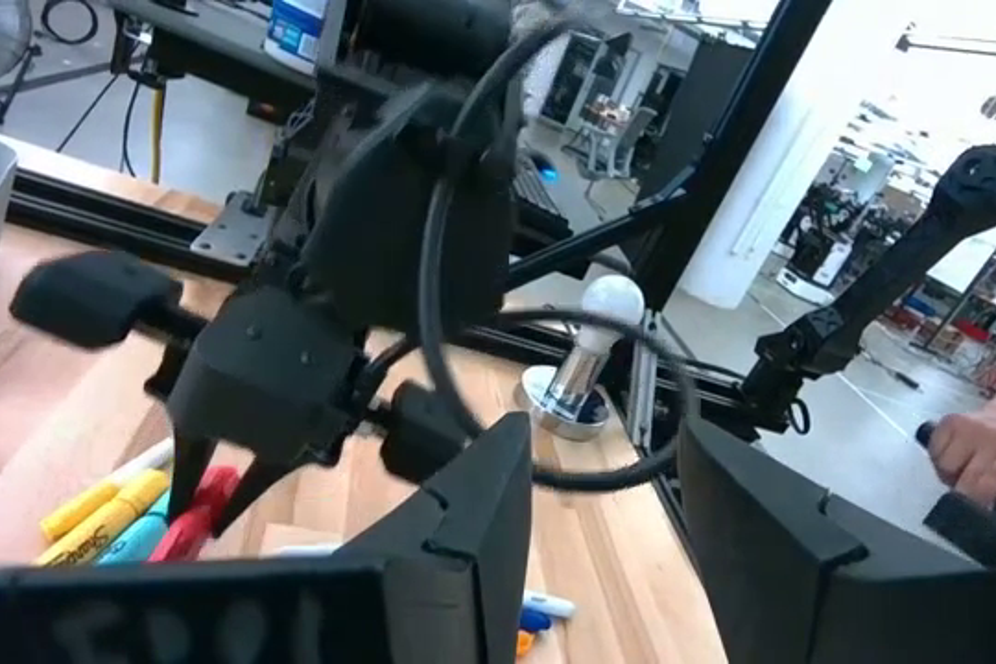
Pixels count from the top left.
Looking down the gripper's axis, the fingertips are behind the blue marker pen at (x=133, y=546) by 13.4 centimetres.
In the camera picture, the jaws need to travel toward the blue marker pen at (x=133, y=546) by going down.
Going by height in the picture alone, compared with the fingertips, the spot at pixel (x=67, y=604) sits lower.
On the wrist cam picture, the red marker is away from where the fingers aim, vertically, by 12.2 centimetres down.
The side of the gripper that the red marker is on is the left.
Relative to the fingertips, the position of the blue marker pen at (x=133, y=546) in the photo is lower.
